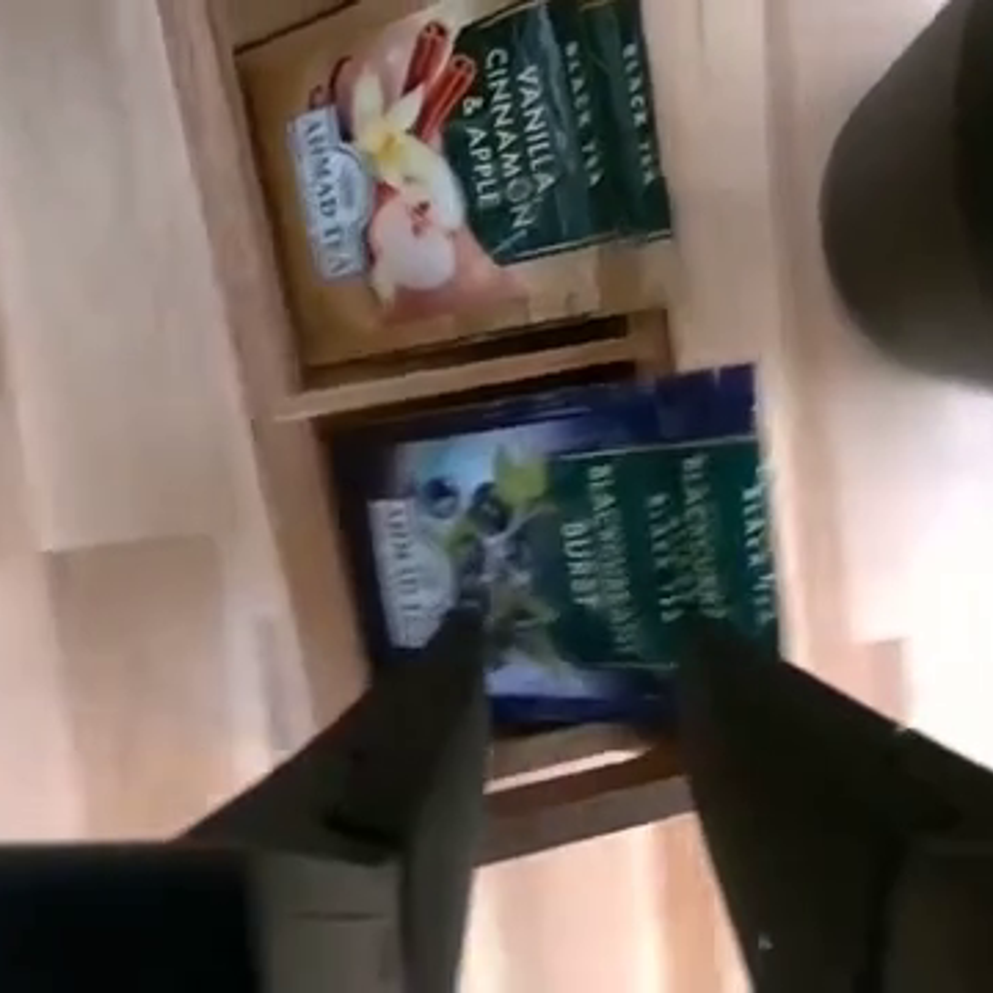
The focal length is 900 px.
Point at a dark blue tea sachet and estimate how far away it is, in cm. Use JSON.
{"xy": [577, 555], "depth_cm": 17.2}
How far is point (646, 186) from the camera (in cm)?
15.8
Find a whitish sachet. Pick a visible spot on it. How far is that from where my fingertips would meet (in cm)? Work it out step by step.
Where the fingertips would meet: pixel (601, 653), depth ≈ 10.9 cm
Whitish sachet: pixel (470, 166), depth ≈ 16.4 cm
Ahead = object depth - fingertip depth = 16.4 - 10.9 = 5.5 cm
Right of the fingertips ≈ -1.9 cm
Down from the fingertips ≈ -7.9 cm
Total distance = √(ahead² + right² + down²) = √(5.5² + (-1.9)² + (-7.9)²) = 9.8 cm
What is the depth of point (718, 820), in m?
0.089
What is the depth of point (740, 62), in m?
0.213
